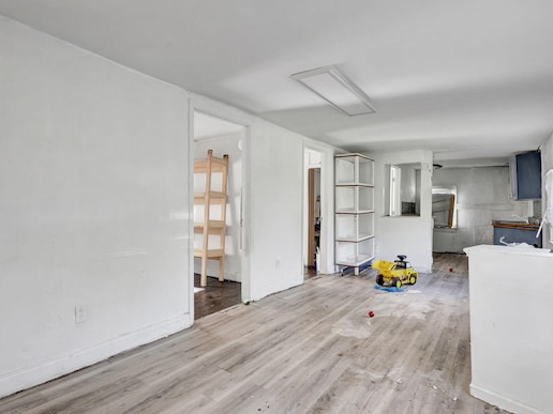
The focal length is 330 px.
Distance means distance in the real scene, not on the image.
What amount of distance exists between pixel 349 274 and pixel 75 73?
5012 mm

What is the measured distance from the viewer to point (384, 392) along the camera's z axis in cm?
216

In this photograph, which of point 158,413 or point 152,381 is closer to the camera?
point 158,413

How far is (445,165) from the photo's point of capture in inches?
330

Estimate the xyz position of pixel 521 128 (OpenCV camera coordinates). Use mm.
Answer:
(3445, -1101, 4657)

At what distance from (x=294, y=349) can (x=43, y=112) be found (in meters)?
2.61

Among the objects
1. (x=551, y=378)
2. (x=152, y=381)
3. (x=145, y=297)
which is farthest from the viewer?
(x=145, y=297)

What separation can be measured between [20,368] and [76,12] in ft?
7.34

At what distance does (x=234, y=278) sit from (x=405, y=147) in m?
3.90

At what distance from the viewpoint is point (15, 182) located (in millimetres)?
2047

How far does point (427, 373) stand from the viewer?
94.4 inches

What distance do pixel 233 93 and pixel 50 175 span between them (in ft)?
5.93

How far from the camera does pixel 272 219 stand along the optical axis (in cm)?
450

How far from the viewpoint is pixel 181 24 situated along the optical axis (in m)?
2.02

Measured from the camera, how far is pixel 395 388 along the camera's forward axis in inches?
86.4

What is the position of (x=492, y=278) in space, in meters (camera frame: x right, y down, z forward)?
(1.33, 0.44, 2.03)

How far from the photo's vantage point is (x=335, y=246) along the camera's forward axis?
19.8 ft

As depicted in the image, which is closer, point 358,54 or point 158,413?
point 158,413

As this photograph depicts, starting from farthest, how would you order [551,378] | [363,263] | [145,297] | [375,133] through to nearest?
[363,263] > [375,133] > [145,297] > [551,378]

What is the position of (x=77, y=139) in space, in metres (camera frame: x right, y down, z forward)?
(-1.46, -0.49, 2.37)

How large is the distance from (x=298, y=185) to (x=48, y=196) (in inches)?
135

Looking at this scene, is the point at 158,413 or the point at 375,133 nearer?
the point at 158,413

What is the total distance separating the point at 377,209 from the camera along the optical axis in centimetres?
677
